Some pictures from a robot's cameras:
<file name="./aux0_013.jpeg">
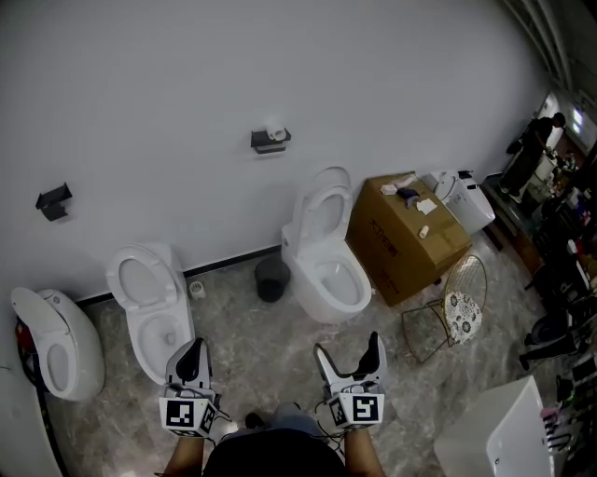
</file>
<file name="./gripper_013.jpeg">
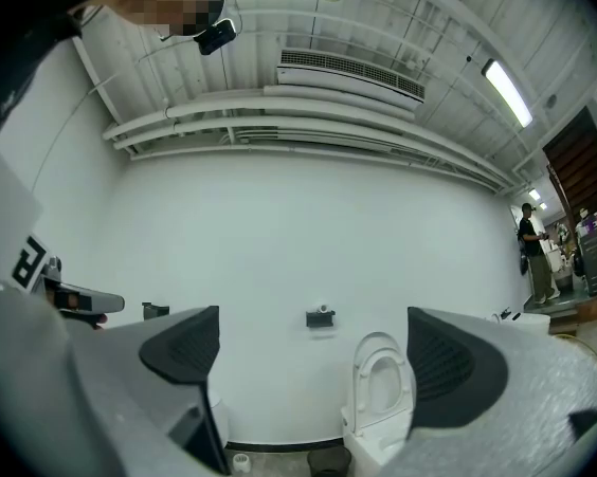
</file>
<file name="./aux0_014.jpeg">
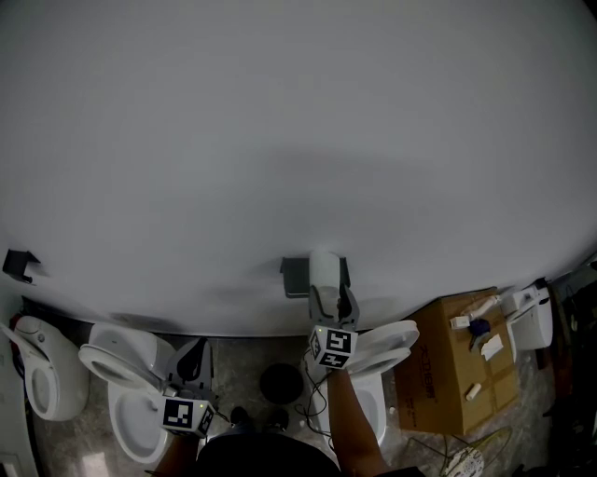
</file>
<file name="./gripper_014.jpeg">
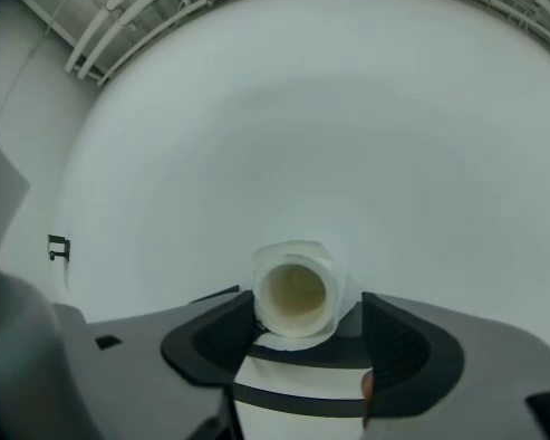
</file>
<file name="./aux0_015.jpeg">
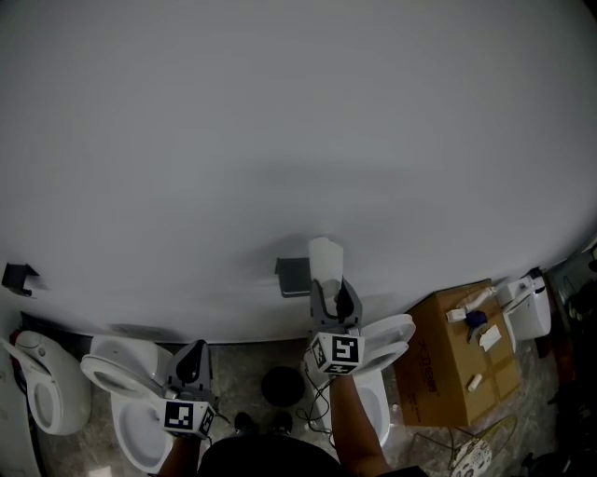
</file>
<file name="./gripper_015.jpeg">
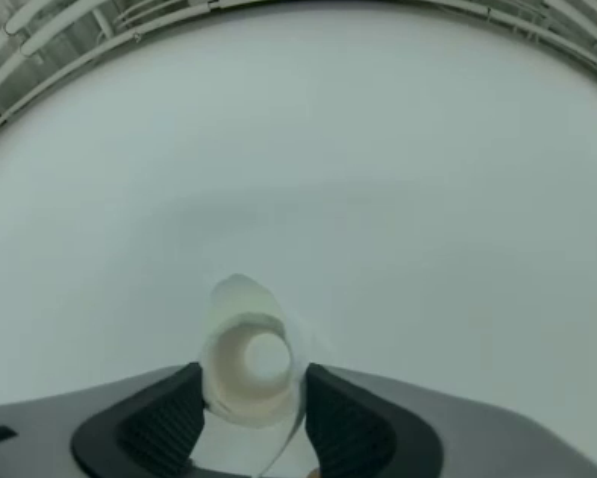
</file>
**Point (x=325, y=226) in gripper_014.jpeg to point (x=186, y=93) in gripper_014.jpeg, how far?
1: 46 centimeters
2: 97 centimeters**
1

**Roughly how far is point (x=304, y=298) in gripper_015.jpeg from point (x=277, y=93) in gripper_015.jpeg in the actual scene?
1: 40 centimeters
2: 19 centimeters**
1

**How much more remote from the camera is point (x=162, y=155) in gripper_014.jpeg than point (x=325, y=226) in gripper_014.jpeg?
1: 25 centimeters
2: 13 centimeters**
2

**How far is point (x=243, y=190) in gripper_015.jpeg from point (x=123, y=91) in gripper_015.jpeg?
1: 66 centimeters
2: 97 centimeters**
1

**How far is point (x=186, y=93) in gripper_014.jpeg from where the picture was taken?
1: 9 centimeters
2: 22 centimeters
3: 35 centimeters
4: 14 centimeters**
3

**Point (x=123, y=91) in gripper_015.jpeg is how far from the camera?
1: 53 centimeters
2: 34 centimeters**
1

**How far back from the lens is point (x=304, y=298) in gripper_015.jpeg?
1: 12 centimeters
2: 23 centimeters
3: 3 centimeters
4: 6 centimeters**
2

